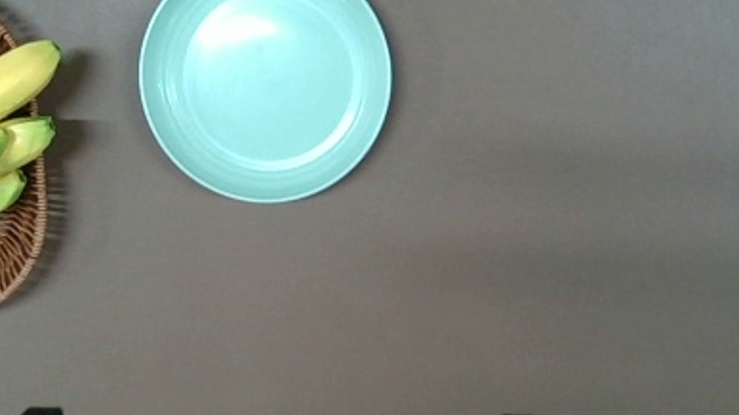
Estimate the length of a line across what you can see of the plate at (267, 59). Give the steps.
Actual size ≈ 19.8 cm
Opposite edges: (139, 75), (391, 75)
Size in pixels = 391 − 139 = 252 px
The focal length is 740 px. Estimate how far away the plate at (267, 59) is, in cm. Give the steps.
Depth = focal length × actual size ÷ size in pixels = 740 × 19.8 ÷ 252 = 58.1 cm
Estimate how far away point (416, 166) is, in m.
0.612
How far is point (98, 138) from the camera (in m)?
0.615
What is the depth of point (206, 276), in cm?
63.3
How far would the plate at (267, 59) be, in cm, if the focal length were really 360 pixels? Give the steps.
Depth = focal length × actual size ÷ size in pixels = 360 × 19.8 ÷ 252 = 28.3 cm
